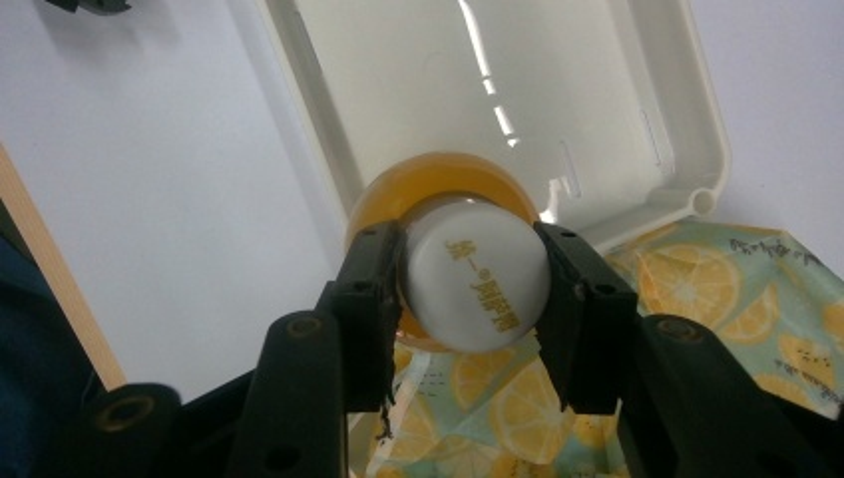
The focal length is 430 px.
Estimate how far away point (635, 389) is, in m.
0.07
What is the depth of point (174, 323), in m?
0.24
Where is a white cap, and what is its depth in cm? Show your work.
Location: (476, 283)
Edge pixels: (475, 202), (475, 351)
Span in the image = 351 − 202 = 149 px
True span ≈ 3.2 cm
Depth = focal length × true span / span in the image = 430 × 3.2 / 149 = 9.2 cm
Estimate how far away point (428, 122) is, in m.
0.24
